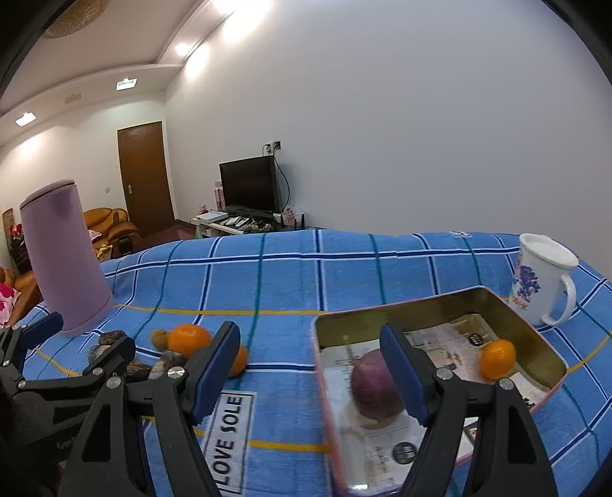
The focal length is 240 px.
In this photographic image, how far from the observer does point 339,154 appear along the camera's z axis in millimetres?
1354

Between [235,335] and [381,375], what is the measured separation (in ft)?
0.306

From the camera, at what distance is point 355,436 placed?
0.133 m

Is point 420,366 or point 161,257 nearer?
point 420,366

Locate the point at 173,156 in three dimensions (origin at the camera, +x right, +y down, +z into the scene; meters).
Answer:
(-2.346, -1.857, 3.279)

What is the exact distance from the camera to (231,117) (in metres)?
1.905

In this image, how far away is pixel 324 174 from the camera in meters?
1.488

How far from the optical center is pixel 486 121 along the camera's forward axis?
70.7 centimetres

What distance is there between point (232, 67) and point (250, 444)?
8.770ft

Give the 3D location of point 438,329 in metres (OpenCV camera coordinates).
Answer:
(0.141, 0.072, 0.222)

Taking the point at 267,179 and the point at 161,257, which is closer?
the point at 161,257

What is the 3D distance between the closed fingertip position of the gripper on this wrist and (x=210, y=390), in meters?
0.068

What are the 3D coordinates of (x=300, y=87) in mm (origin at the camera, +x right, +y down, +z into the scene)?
(-56, -1240, 1313)

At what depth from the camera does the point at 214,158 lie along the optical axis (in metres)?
2.356

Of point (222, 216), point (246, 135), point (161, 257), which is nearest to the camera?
point (161, 257)

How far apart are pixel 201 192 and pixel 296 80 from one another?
207.9 cm

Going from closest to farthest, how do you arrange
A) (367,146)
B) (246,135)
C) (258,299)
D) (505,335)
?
1. (505,335)
2. (258,299)
3. (367,146)
4. (246,135)

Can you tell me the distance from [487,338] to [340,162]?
4.526 feet

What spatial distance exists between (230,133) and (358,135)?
4.730ft

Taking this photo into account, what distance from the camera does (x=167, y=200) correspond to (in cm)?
373.3

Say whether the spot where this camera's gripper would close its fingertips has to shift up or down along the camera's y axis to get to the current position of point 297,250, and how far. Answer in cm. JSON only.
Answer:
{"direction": "up", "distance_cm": 5.4}

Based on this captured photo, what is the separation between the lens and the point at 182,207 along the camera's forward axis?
3609 millimetres

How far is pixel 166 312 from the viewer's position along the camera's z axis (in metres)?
0.277

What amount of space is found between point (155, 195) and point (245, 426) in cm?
457.8

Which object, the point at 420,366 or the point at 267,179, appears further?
the point at 267,179

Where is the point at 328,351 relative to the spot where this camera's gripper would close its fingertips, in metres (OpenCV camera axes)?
(0.018, 0.048, 0.084)

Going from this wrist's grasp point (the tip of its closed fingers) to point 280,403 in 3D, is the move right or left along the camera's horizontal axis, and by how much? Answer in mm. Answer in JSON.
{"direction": "left", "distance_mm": 24}
